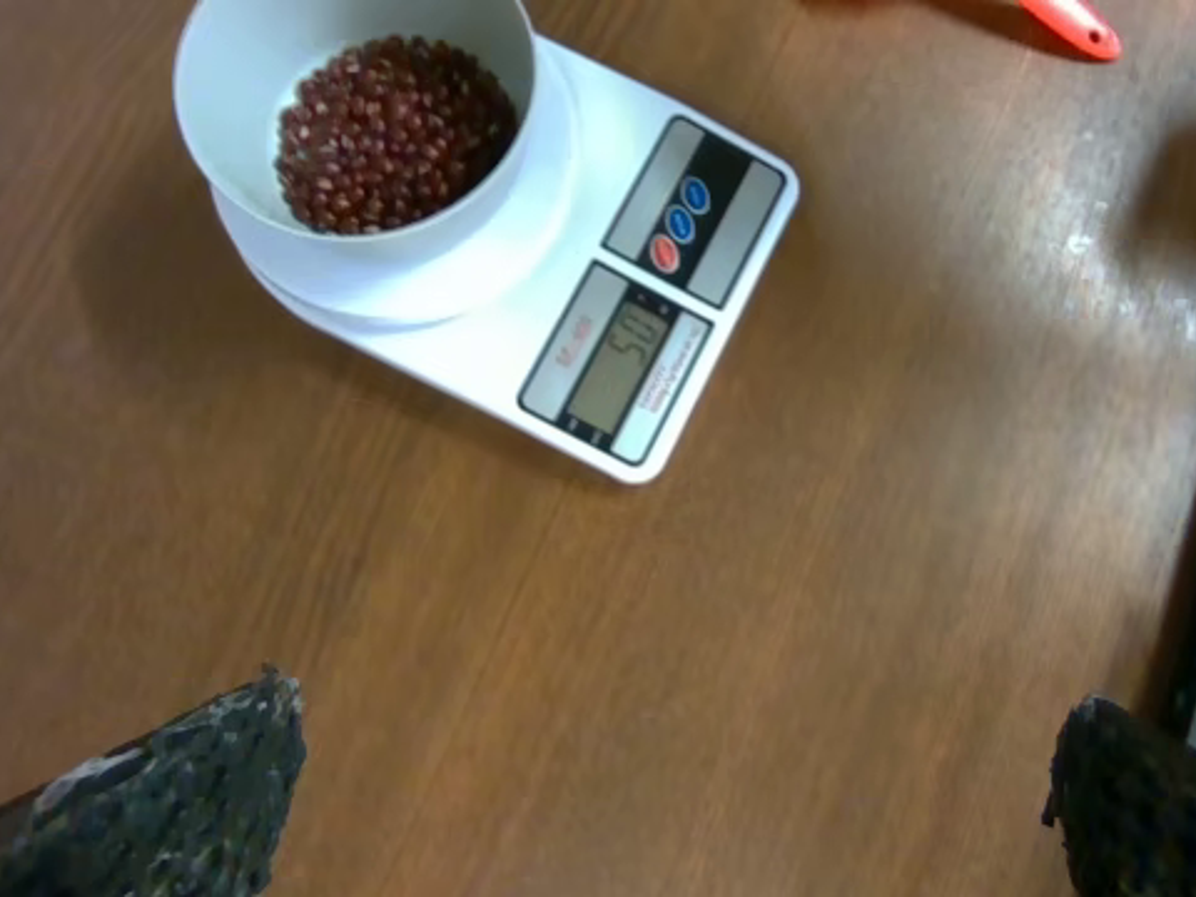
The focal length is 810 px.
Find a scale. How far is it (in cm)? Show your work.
Location: (599, 285)
Endpoints: (448, 391), (609, 70)
Size in pixels = √((609 - 448)² + (391 - 70)²) = 359 px
Real size ≈ 15.2 cm
Depth = focal length · real size / size in pixels = 810 · 15.2 / 359 = 34.3 cm
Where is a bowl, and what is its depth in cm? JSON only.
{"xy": [255, 41], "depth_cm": 28.9}
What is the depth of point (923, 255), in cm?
35.8
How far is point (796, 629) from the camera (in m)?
0.327
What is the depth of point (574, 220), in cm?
32.8
